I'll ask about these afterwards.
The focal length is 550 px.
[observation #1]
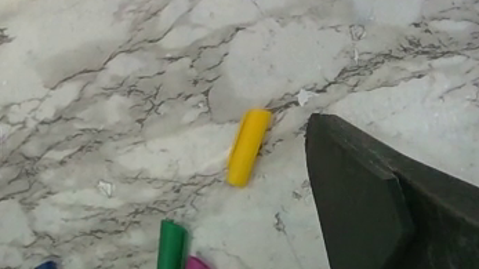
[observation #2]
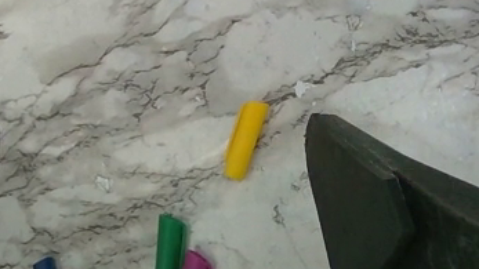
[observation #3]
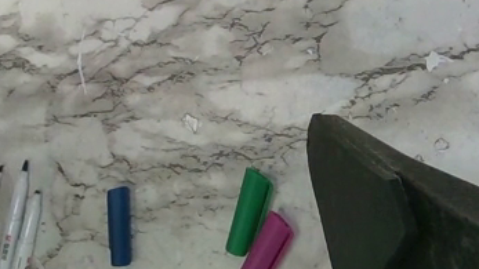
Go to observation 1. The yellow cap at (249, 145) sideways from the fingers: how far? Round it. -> It's 0.05m right.
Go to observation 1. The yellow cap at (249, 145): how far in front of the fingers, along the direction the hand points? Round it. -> Around 0.06m forward.
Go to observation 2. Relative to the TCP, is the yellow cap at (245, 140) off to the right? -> yes
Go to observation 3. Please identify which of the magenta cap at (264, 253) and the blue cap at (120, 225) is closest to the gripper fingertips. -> The magenta cap is nearer.
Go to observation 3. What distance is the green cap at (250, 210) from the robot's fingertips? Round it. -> That's about 0.13m.
